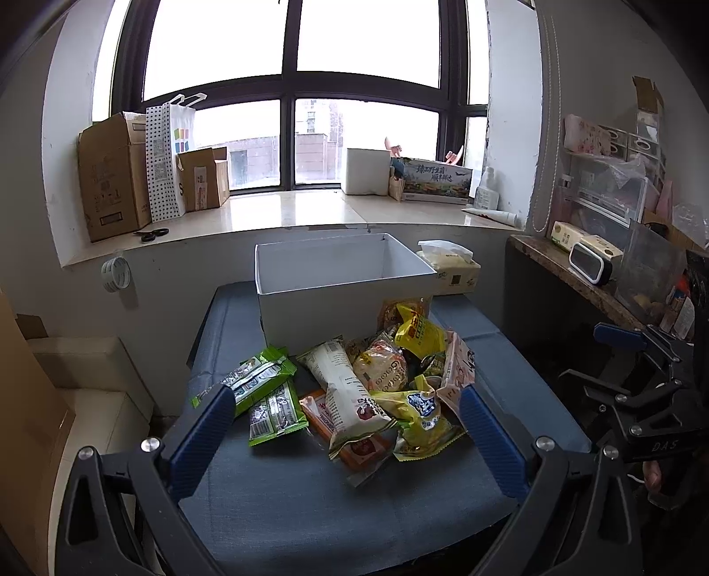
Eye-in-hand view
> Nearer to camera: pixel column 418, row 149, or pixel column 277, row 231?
pixel column 277, row 231
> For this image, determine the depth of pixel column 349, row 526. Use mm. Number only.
215
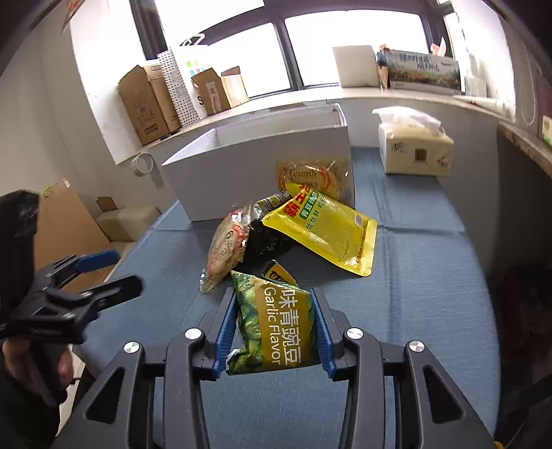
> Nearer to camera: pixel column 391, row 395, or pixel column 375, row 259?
pixel column 391, row 395
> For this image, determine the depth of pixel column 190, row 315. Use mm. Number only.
220
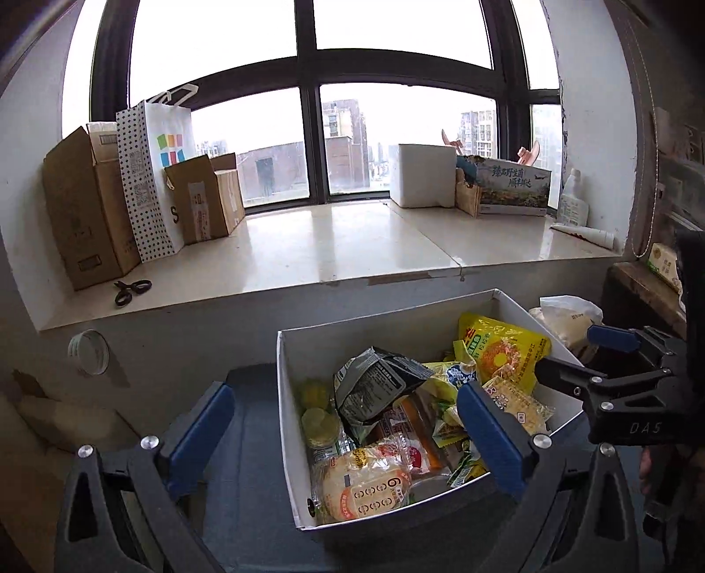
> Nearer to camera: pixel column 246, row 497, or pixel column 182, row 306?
pixel column 246, row 497
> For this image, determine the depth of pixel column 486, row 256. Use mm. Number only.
402
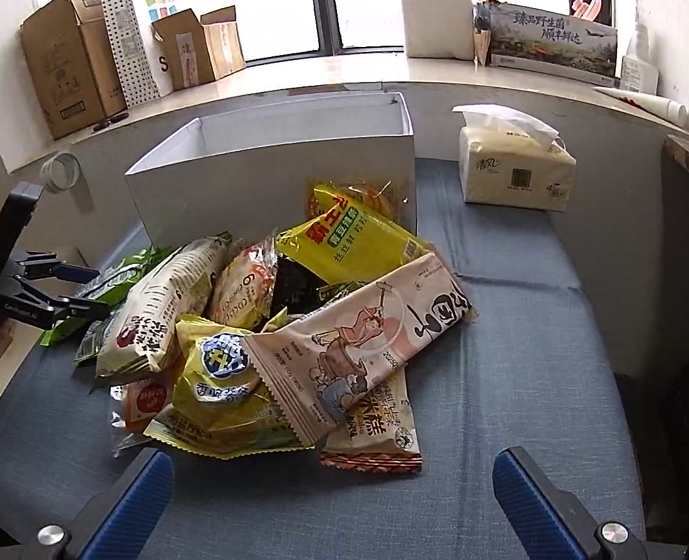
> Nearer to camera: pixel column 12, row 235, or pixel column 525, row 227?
pixel column 12, row 235
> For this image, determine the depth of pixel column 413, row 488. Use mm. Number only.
197
